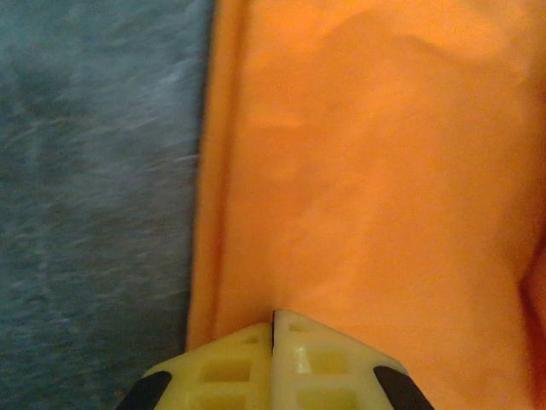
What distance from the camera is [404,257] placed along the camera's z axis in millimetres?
122

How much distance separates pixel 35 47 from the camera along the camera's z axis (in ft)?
0.20

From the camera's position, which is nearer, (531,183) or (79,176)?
(79,176)

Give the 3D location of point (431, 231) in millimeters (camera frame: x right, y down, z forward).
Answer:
(62, 10, 128)

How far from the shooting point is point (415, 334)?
128mm

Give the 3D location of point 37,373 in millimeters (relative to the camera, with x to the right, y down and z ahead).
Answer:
(-49, 36, 70)

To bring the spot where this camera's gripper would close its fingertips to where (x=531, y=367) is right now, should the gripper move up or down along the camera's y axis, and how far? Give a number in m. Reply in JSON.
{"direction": "down", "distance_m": 0.041}

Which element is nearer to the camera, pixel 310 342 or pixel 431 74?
pixel 310 342

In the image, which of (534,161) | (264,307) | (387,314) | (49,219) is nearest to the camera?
(49,219)

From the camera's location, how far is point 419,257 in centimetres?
12.6

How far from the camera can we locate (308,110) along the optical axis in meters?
0.10

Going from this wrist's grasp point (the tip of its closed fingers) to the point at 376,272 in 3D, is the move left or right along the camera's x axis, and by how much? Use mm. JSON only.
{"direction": "right", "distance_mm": 36}

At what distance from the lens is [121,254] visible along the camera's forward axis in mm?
76

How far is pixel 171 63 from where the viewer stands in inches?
2.95

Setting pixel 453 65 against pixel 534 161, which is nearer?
pixel 453 65

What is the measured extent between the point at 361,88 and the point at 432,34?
0.04 meters

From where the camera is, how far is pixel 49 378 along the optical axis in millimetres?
72

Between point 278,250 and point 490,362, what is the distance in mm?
124

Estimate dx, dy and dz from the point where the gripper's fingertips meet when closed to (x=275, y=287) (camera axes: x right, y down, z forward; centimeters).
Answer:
(0.1, -1.1, 0.2)

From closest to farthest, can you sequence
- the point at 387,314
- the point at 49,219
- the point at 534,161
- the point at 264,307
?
1. the point at 49,219
2. the point at 264,307
3. the point at 387,314
4. the point at 534,161

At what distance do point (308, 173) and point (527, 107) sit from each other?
117 mm

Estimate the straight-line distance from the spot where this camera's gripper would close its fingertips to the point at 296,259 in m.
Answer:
0.02

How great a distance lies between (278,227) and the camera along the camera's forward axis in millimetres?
96

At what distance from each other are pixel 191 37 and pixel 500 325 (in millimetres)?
170

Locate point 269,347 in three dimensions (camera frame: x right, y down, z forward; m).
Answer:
(0.000, 0.031, 0.073)
